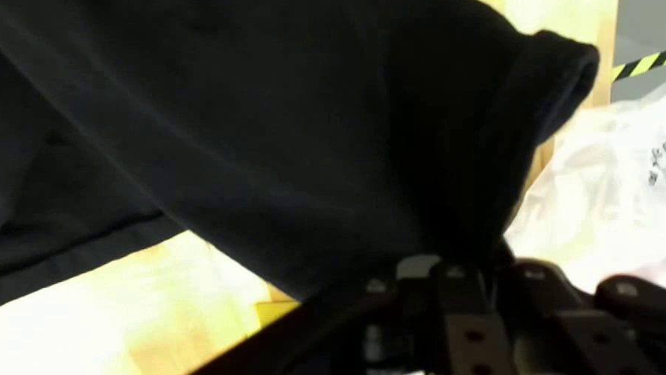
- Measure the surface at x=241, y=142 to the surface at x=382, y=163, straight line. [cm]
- 4.6cm
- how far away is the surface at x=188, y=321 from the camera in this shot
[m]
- 0.403m
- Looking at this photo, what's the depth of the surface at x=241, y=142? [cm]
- 17.9cm
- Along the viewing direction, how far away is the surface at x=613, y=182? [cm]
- 36.3cm
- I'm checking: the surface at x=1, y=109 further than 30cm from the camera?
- no
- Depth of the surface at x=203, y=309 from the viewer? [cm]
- 40.3cm
